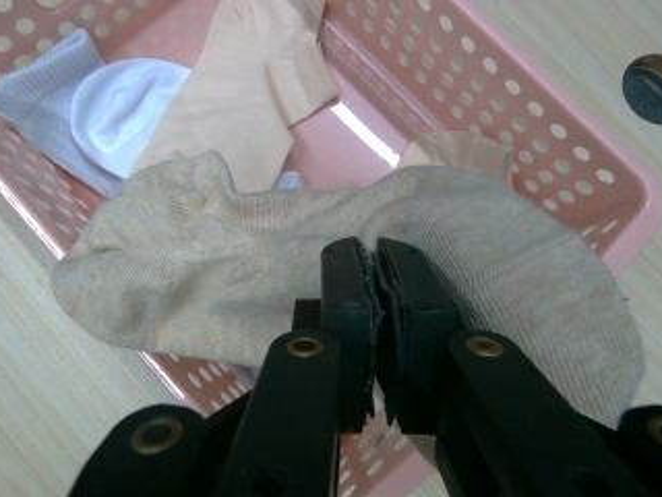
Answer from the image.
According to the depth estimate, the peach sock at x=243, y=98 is 27 centimetres from the camera.
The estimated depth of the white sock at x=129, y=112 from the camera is 27 centimetres.
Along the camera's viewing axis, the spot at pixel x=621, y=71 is 29 centimetres out.
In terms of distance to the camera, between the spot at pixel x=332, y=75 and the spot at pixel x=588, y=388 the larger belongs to the spot at pixel x=332, y=75.
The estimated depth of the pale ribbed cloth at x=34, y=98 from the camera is 25 centimetres.
